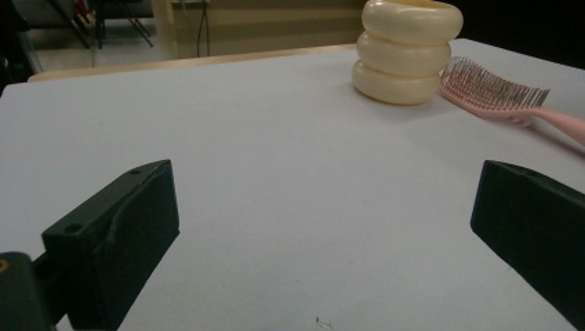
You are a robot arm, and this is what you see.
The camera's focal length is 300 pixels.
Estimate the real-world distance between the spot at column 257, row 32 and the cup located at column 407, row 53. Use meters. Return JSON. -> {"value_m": 1.445}
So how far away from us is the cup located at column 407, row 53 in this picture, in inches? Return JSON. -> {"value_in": 11.9}
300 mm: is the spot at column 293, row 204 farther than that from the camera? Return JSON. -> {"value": false}
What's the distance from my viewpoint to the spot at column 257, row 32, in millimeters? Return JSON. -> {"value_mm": 1584}
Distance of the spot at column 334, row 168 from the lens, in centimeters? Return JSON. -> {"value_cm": 23.1}
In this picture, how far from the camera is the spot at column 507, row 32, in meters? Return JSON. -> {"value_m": 1.128}
